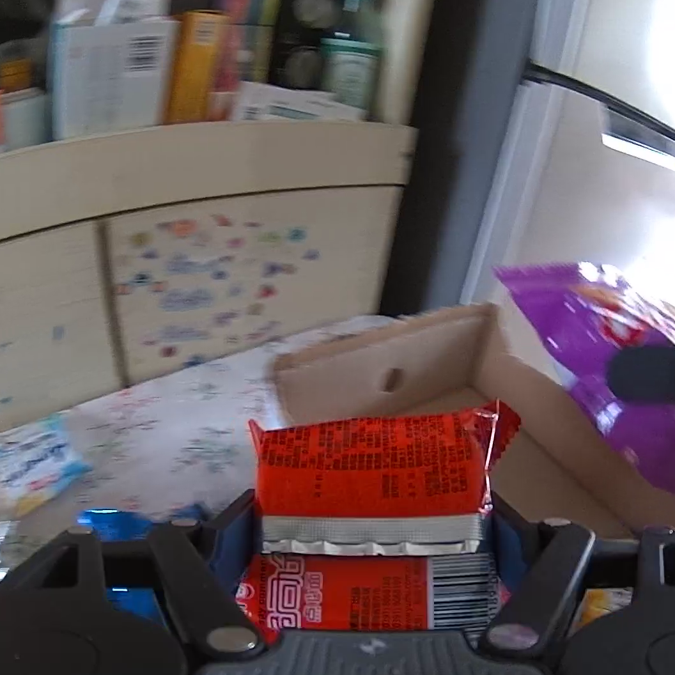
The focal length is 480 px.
### If you sort the red snack packet near (390, 483) and the purple packet near (585, 313) by x ascending, which is at index 0, the purple packet near (585, 313) or the red snack packet near (390, 483)?
[1] the red snack packet
[2] the purple packet
[1] the red snack packet

### If only the right half of the picture were kept, would the purple packet near (585, 313) be cropped out?
[1] yes
[2] no
[2] no

